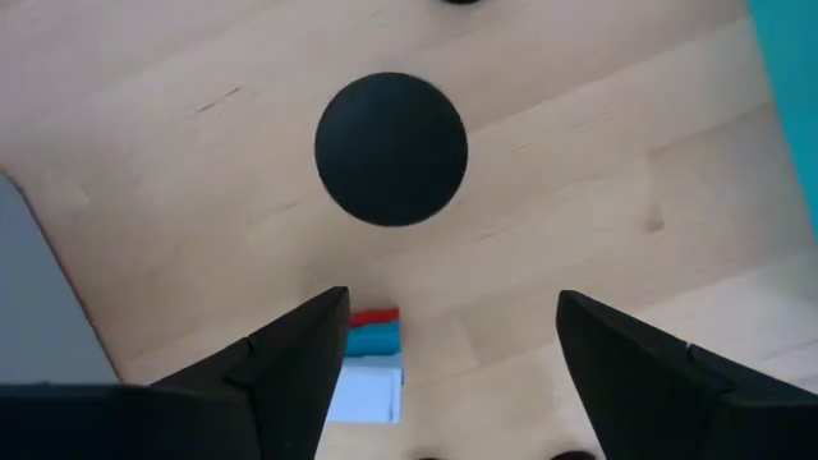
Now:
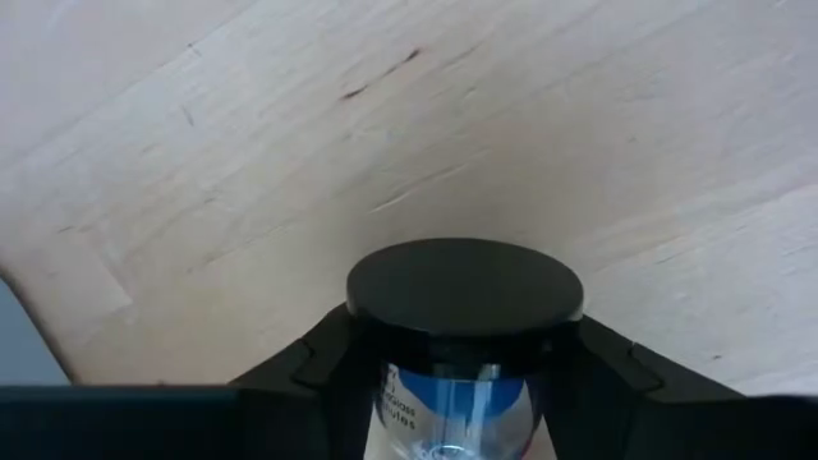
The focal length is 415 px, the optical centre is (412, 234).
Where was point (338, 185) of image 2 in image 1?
[191, 141]
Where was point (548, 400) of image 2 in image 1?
on the gripper
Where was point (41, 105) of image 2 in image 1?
[42, 93]
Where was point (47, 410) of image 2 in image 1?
on the gripper
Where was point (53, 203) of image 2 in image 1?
[43, 142]
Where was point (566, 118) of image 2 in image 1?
[286, 117]
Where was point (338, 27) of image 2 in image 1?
[189, 73]
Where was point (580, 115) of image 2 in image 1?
[292, 116]
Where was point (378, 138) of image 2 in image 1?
[209, 121]
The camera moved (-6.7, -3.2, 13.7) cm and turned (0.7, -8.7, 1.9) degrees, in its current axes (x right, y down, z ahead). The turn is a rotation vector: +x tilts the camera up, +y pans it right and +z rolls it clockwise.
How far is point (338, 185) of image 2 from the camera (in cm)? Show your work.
Match in image 1: (191, 141)
Lens distortion: small
With the camera's turn undone = (191, 141) rotated by (-0.7, 8.7, -1.9) degrees = (264, 158)
Disparity in x = 264 − 338 = -74 px
Pixels from centre = 264 − 412 = -148 px
Depth = (focal length × move right − pixels from centre × move ahead) ÷ disparity = (415 × (-6.7) − (-148) × 13.7) ÷ (-74) = (-2780.5 − (-2027.6)) ÷ (-74) = -752.9 ÷ (-74) = 10.2 cm
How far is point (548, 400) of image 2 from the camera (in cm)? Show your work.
Match in image 1: it moves with the camera, so can't triangulate
Estimated depth ≈ 8.6 cm
